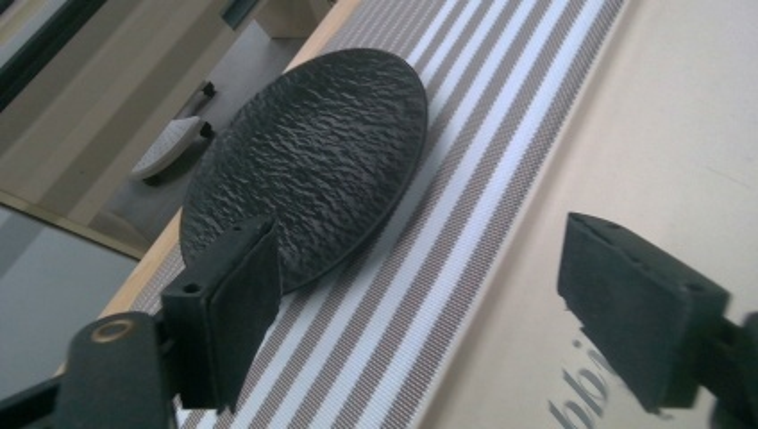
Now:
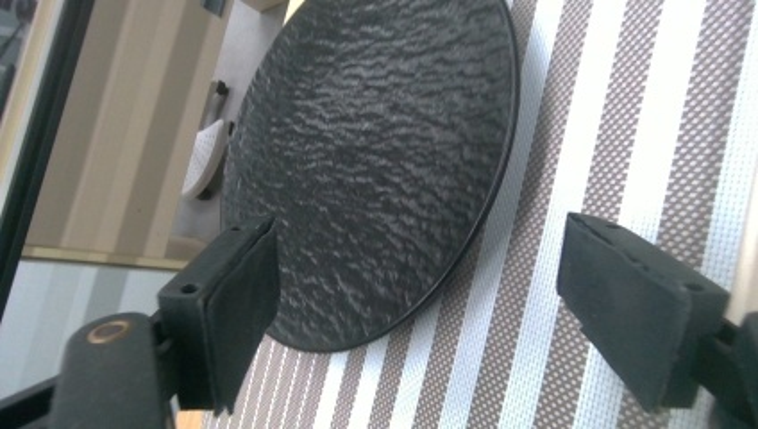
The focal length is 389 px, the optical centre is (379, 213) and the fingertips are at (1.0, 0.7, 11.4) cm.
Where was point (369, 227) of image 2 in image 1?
[300, 226]
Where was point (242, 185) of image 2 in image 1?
[214, 171]
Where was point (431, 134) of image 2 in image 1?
[362, 176]
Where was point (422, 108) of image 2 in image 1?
[362, 158]
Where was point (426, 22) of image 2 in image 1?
[384, 106]
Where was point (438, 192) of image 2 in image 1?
[353, 213]
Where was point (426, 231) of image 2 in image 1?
[337, 235]
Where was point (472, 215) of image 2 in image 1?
[366, 229]
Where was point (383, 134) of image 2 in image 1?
[332, 168]
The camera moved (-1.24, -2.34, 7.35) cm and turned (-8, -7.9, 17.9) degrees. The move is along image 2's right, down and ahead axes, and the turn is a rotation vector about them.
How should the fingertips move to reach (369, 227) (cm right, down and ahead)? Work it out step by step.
In image 1: (300, 226)
Lens distortion: small
With the camera's turn undone = (300, 226) rotated by (8, 7.9, -17.9) degrees = (353, 188)
Shift in y = 188 − 227 = -39 px
Pixels from centre = 188 − 213 = -25 px
Depth = (focal length × move down − pixels from centre × move ahead) / shift = (389 × (-2.34) − (-25) × 7.35) / (-39) = (-910.26 − (-183.75)) / (-39) = -726.51 / (-39) = 18.6 cm
Right of the camera = (x − centre x) × depth / focal length = (369 − 379) × 18.6 / 389 = -0.5 cm
Down from the camera = (y − centre y) × depth / focal length = (227 − 213) × 18.6 / 389 = 0.7 cm
From the fingertips = (right, down, depth) − fingertips = (-0.5, 0.7, 18.6) − (1.0, 0.7, 11.4) = (-1.5, 0.0, 7.2) cm
Would the fingertips close on that exact spot? no
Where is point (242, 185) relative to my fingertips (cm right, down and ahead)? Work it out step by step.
In image 1: (214, 171)
Lens distortion: small
With the camera's turn undone = (214, 171) rotated by (8, 7.9, -17.9) degrees = (259, 163)
Shift in y = 163 − 185 = -22 px
Pixels from centre = 163 − 213 = -50 px
Depth = (focal length × move down − pixels from centre × move ahead) / shift = (389 × (-2.34) − (-50) × 7.35) / (-22) = (-910.26 − (-367.5)) / (-22) = -542.76 / (-22) = 24.7 cm
Right of the camera = (x − centre x) × depth / focal length = (242 − 379) × 24.7 / 389 = -8.7 cm
Down from the camera = (y − centre y) × depth / focal length = (185 − 213) × 24.7 / 389 = -1.8 cm
From the fingertips = (right, down, depth) − fingertips = (-8.7, -1.8, 24.7) − (1.0, 0.7, 11.4) = (-9.7, -2.5, 13.3) cm
Would the fingertips close on that exact spot? no
